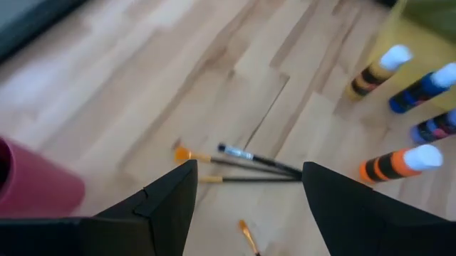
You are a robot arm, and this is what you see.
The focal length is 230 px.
Q: From the wrist cam's point of view, where is the bottle @ [434, 84] relative to the gripper's aim, horizontally and vertically? Use a full sentence.
A: Lining the jaws up with the bottle @ [434, 84] requires a translation of 27.3 centimeters right and 0.7 centimeters up.
Q: For this image, determine the depth of the bottle @ [434, 84]. Use a full sentence.
A: From the viewpoint of this photo, the bottle @ [434, 84] is 31.6 centimeters away.
